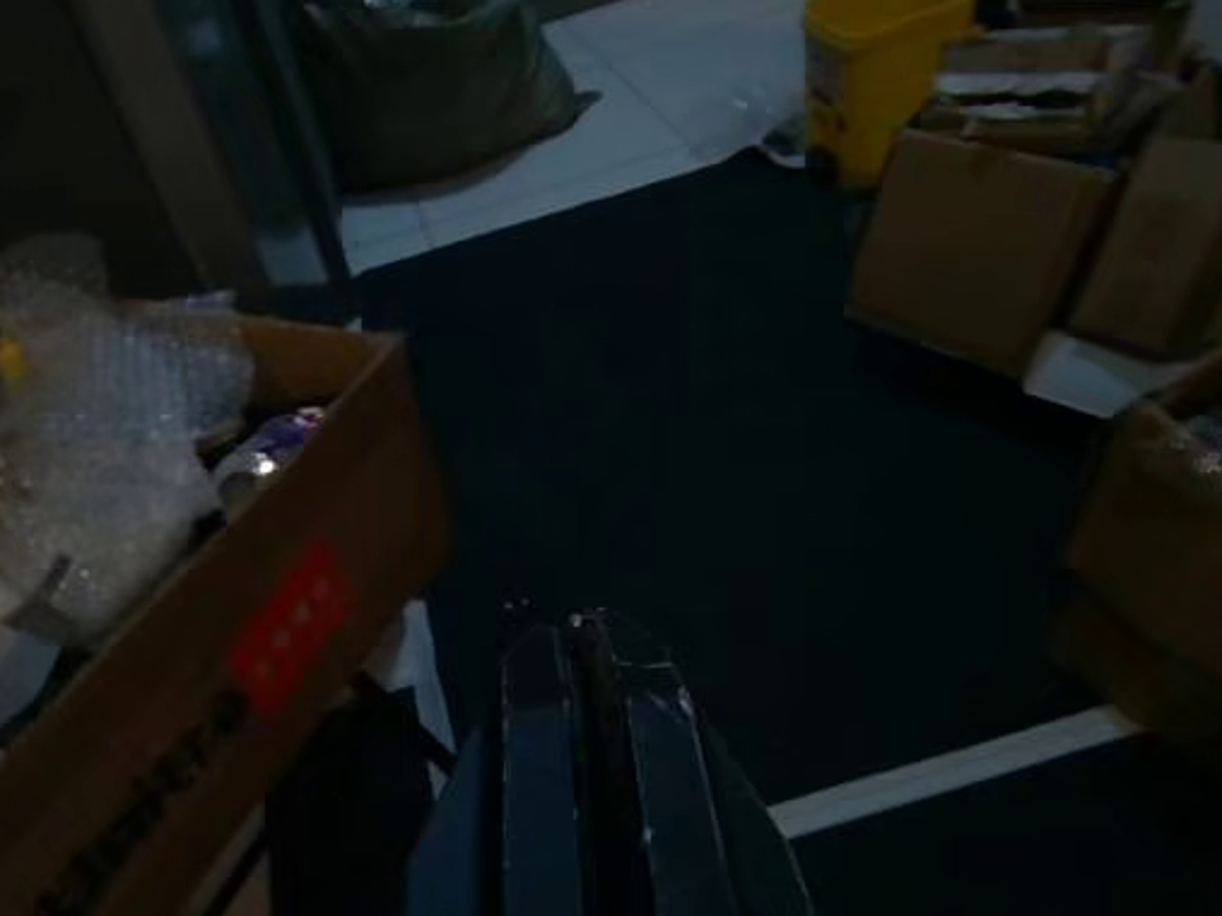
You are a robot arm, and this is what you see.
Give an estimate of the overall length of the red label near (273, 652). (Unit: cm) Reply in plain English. In real life, the red label near (273, 652) is about 9.2cm long.
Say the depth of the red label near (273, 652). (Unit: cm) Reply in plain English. The red label near (273, 652) sits 54.6cm from the camera.
